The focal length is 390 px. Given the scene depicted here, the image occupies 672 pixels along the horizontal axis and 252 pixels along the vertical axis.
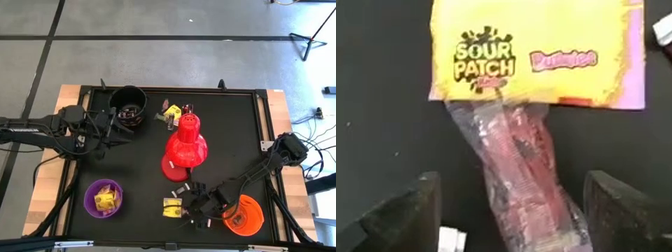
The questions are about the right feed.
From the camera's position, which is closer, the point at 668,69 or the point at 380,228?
the point at 380,228

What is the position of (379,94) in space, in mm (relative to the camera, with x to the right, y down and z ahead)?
(-50, -13, 154)

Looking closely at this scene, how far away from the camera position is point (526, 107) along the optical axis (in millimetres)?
141

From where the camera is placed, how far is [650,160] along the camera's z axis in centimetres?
14.3

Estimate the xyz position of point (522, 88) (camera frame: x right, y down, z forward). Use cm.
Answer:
(0.6, -1.3, 13.8)

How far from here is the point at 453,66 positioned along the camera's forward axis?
139 millimetres

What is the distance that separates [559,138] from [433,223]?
7.0 cm

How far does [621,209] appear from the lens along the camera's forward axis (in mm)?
85

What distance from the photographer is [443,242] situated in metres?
0.139

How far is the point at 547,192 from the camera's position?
13.2cm

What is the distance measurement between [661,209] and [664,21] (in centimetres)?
8.5

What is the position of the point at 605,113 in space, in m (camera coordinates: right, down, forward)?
(0.037, -0.005, 0.146)

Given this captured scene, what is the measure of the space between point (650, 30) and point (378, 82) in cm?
10.6

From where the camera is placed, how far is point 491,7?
14.1 cm

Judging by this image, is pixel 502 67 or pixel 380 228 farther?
pixel 502 67

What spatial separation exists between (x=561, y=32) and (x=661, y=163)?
59mm

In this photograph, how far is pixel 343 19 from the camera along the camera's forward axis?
0.158 meters

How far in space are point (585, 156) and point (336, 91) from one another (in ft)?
0.335

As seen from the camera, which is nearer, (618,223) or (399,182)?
(618,223)

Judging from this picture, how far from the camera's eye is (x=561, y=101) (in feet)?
0.467
